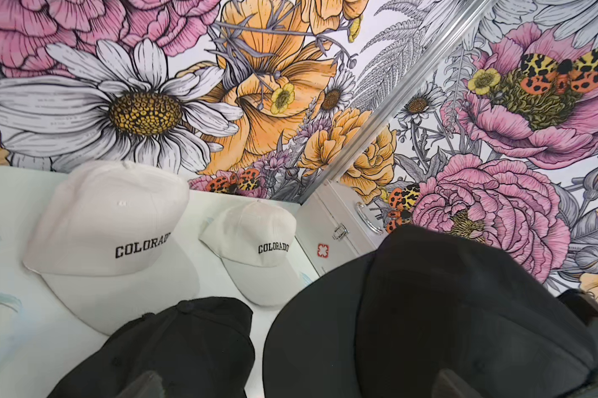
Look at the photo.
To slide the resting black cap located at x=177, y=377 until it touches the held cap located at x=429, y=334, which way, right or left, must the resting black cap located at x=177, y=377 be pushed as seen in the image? right
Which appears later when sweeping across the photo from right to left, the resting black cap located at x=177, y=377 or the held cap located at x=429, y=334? the resting black cap
